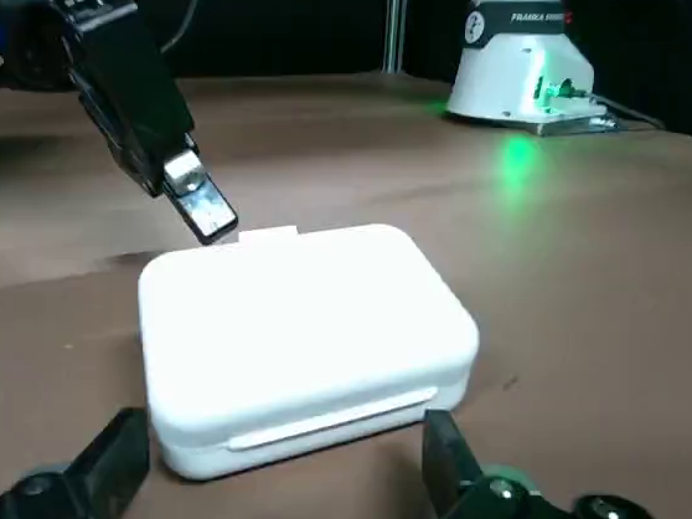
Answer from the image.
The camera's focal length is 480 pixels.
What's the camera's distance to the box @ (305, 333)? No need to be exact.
15cm.
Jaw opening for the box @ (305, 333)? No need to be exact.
10cm.
